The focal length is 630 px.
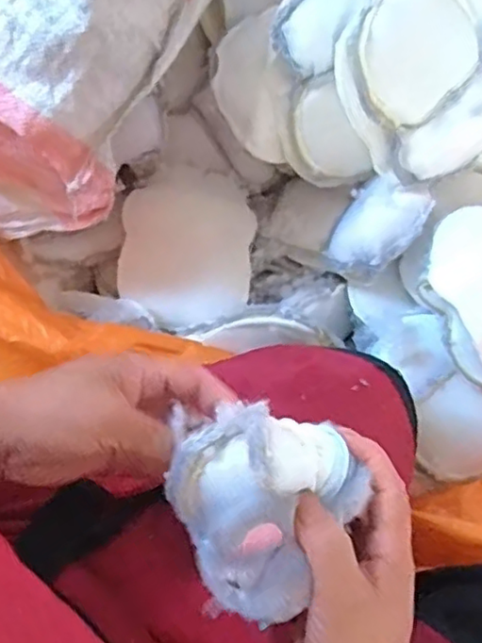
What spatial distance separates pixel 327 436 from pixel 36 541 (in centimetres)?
19.1

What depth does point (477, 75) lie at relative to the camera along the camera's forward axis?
0.599m

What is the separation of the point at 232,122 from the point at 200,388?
1.123ft

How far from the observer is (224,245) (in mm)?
691

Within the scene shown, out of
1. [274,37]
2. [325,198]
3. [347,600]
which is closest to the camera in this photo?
[347,600]

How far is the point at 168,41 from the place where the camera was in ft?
1.770

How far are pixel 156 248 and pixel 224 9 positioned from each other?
0.247 m

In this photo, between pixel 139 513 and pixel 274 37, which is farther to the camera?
pixel 274 37

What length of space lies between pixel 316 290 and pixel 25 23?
36.5cm

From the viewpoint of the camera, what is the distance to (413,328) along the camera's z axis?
2.079ft

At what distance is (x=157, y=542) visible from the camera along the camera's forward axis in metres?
0.410

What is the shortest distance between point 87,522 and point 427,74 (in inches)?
18.67

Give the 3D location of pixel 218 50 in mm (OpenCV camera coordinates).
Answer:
(-22, -253, 607)

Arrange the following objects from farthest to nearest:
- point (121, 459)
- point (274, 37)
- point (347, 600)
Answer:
point (274, 37), point (121, 459), point (347, 600)

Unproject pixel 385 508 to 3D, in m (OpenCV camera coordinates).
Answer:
(0.078, 0.101, 0.337)

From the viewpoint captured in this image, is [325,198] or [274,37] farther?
[325,198]

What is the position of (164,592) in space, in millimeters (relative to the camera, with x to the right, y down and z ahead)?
(-50, 178, 401)

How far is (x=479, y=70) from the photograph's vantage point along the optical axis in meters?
0.601

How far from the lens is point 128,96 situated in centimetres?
54.2

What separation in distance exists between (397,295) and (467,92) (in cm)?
19.8

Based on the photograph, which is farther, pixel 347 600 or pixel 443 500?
pixel 443 500

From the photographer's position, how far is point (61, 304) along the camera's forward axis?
684 mm

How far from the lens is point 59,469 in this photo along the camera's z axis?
13.38 inches
